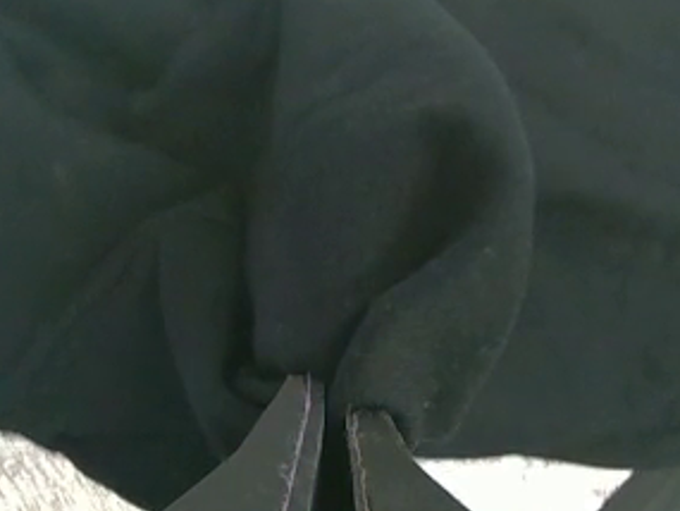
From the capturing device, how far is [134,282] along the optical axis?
0.264 meters

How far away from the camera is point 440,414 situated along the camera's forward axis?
15.2cm

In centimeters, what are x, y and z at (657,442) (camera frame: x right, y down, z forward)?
(15.0, 8.9, 44.0)

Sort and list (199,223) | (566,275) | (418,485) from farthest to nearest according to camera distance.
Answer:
(566,275) → (199,223) → (418,485)

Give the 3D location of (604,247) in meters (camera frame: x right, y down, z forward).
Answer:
(0.112, -0.003, 0.397)

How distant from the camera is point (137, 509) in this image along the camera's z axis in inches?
11.53

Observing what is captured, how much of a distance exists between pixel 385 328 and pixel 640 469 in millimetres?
337

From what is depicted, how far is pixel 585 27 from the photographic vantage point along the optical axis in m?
0.379

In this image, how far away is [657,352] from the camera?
16.60 inches

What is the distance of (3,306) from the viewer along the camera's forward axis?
0.255 metres

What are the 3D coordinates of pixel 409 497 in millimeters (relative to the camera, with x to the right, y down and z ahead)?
(7, 25, 95)

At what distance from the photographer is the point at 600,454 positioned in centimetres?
42.2

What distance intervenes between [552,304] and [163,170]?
187 millimetres

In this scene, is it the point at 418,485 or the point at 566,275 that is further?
the point at 566,275

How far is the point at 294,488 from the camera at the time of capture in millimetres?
99

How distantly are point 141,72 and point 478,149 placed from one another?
0.126 meters

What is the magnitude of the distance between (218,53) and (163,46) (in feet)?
0.052

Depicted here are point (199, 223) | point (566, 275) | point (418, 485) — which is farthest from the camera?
point (566, 275)

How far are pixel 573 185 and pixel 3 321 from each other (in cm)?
22.8

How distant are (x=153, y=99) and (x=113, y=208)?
0.034 metres

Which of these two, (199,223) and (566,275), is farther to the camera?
(566,275)

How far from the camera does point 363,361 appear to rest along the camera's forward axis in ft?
0.473
